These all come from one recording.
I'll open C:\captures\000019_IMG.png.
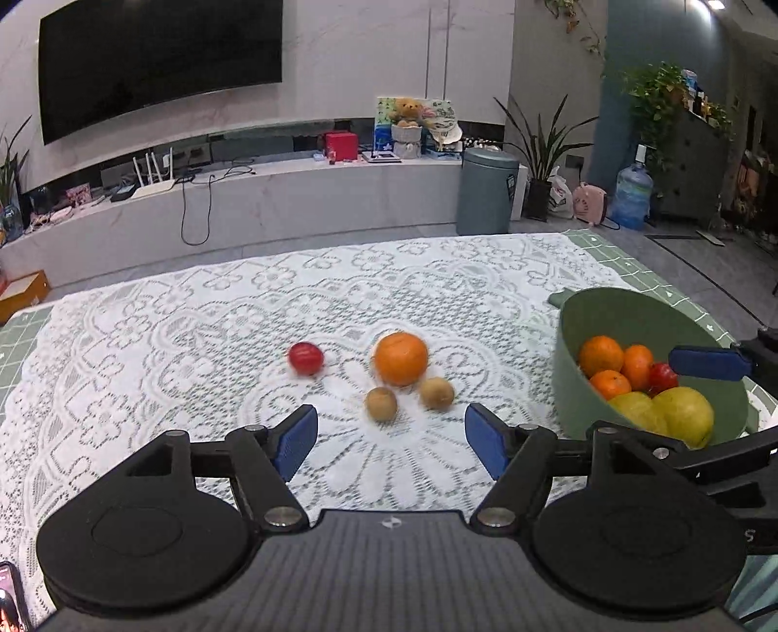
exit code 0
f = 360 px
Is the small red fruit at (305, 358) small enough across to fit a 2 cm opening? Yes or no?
No.
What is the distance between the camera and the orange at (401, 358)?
29.6 cm.
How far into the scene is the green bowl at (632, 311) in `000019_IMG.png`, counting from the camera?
30.8 cm.
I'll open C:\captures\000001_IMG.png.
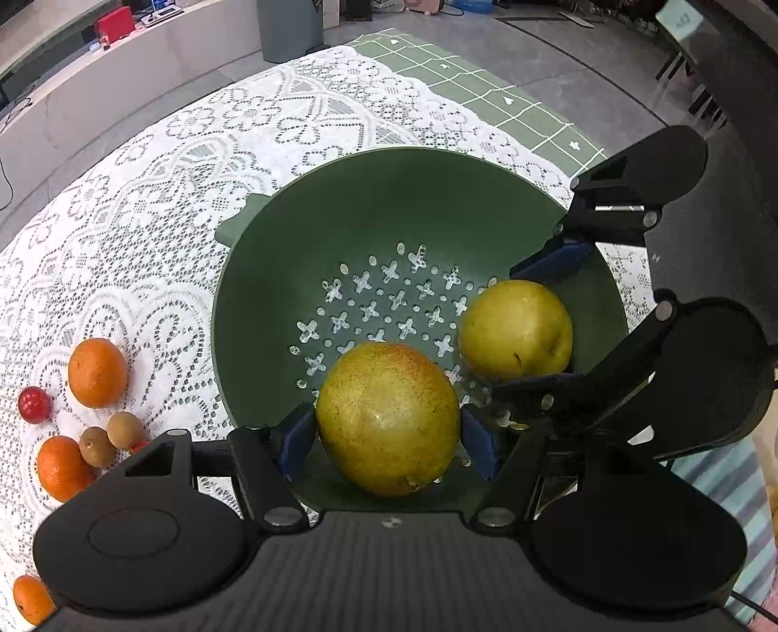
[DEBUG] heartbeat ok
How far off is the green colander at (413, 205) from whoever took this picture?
21.8 cm.
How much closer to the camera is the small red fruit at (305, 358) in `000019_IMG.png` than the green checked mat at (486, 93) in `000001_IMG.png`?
5.5 cm.
